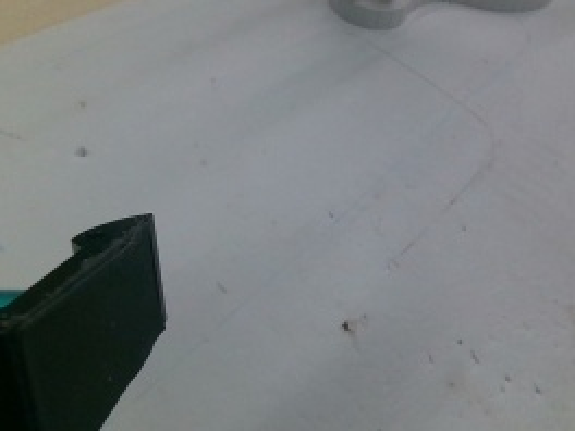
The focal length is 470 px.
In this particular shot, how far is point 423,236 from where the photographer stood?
9.29 inches

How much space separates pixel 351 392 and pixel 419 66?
22.1cm

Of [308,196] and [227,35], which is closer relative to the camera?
[308,196]

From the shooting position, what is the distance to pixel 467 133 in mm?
281

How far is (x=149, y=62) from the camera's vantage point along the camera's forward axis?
0.29 m

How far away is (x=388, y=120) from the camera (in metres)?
0.28

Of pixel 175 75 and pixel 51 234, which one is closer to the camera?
pixel 51 234

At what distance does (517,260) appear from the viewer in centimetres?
23.3

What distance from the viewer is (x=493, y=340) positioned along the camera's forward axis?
208mm

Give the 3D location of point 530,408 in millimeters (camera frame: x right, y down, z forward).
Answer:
(104, 83, 193)

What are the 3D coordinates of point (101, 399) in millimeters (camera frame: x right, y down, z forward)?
(-27, 27, 74)

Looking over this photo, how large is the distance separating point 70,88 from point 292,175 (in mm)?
130

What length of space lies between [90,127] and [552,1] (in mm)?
381

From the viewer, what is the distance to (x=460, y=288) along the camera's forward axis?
22.1 cm

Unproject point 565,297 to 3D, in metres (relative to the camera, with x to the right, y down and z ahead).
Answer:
(0.139, 0.041, 0.223)

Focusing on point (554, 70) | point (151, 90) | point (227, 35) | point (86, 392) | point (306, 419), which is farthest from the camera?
point (554, 70)

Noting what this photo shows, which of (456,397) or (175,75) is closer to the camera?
(456,397)

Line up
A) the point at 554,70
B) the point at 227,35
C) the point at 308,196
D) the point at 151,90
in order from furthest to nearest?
the point at 554,70 → the point at 227,35 → the point at 151,90 → the point at 308,196

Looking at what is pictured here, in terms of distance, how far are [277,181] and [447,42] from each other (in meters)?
0.18

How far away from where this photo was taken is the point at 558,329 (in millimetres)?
213

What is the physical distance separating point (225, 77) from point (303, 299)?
147 millimetres

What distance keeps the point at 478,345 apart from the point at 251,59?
0.21m

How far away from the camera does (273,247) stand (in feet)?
0.74
